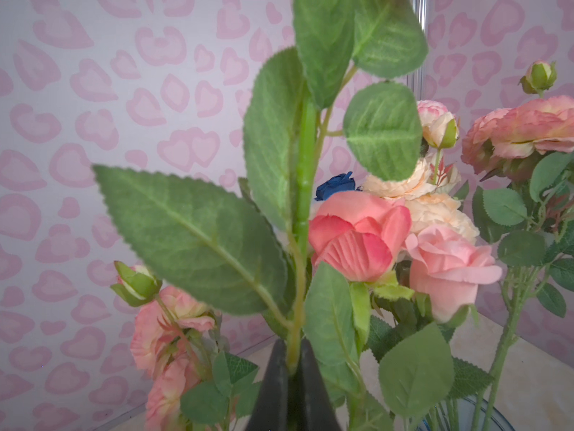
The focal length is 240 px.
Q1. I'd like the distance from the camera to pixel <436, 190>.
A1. 22.8 centimetres

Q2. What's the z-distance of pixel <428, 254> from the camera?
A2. 15.4 centimetres

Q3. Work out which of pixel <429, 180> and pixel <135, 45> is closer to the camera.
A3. pixel <429, 180>

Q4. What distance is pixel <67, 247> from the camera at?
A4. 45.3 centimetres

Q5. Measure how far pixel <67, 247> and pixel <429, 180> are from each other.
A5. 59.5 centimetres

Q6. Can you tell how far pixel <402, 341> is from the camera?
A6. 16.8 centimetres

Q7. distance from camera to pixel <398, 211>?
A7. 15.1 centimetres

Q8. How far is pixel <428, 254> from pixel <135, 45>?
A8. 54.0 centimetres

